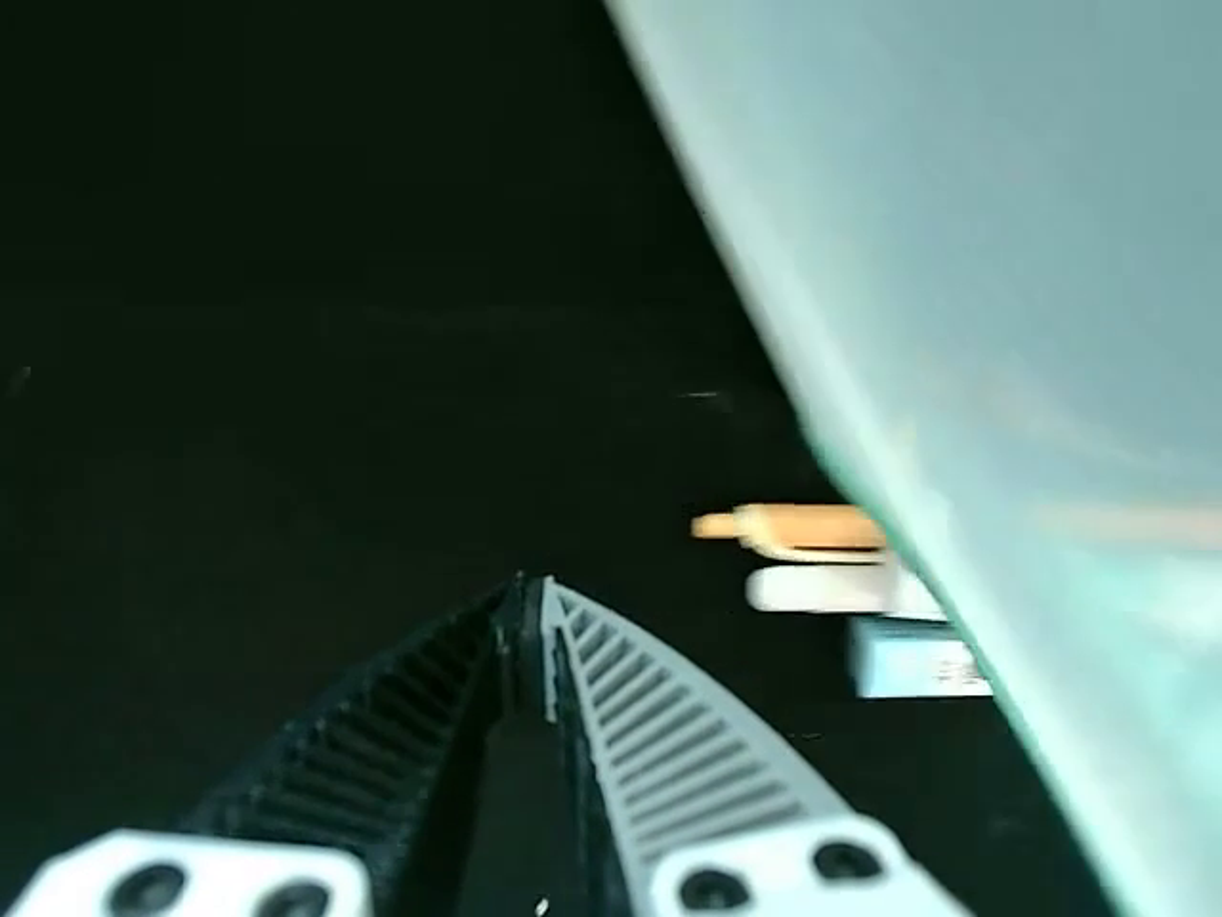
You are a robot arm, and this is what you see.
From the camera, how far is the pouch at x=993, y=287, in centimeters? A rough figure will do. roughly 21 cm
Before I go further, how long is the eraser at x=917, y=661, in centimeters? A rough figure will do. roughly 3 cm
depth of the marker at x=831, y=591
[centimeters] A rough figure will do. roughly 22 cm
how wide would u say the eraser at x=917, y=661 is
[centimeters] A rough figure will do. roughly 2 cm
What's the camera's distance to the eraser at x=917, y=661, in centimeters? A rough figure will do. roughly 23 cm
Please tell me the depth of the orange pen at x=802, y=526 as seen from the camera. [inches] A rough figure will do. roughly 9 in
